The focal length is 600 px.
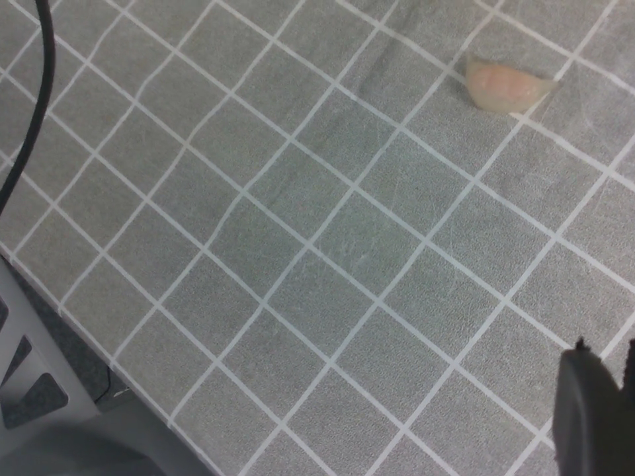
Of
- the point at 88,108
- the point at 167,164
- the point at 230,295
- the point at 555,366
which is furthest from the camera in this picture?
the point at 88,108

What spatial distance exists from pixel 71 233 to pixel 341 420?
19.5 centimetres

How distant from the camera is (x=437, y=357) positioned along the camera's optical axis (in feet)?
0.923

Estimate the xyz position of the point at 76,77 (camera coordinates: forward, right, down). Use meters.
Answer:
(0.392, -0.149, -0.100)

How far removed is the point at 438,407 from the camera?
276 millimetres

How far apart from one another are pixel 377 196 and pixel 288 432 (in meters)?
0.126

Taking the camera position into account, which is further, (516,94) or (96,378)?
(96,378)

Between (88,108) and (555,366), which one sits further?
(88,108)

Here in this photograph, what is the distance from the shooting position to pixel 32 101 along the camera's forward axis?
1.312 ft

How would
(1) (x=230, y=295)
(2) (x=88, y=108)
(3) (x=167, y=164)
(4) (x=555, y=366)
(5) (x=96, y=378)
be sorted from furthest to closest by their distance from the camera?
(5) (x=96, y=378) → (2) (x=88, y=108) → (3) (x=167, y=164) → (1) (x=230, y=295) → (4) (x=555, y=366)

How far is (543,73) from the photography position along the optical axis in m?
0.296

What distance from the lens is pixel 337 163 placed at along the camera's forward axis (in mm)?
320

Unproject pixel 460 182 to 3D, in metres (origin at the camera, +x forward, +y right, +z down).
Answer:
(0.297, 0.072, -0.028)

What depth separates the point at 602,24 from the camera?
29.1cm

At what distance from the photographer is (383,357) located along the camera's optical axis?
0.950ft

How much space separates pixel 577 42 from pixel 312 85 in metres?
0.140

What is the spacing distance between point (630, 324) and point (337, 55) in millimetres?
206

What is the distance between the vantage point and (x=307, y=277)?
0.312 m

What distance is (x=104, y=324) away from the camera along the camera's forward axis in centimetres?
34.6

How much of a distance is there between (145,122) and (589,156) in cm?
24.9

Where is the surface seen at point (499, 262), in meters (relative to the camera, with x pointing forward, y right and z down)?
(0.282, 0.087, 0.012)

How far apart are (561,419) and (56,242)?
1.105 feet

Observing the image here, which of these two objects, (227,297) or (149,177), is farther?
(149,177)
